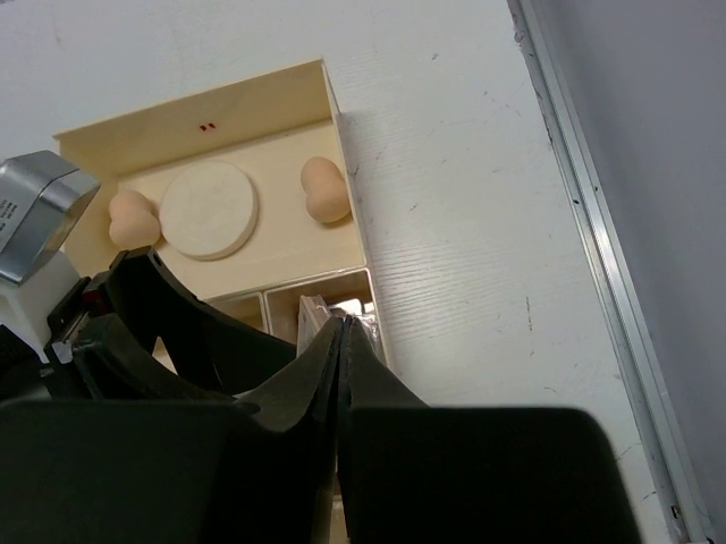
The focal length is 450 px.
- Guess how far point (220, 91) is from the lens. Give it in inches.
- 13 in.
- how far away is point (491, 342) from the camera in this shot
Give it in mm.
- 341 mm.
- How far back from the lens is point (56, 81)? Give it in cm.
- 45 cm.
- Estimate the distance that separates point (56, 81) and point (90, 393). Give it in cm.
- 43 cm.
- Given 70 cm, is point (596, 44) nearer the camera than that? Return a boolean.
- True
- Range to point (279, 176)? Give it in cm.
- 39 cm.
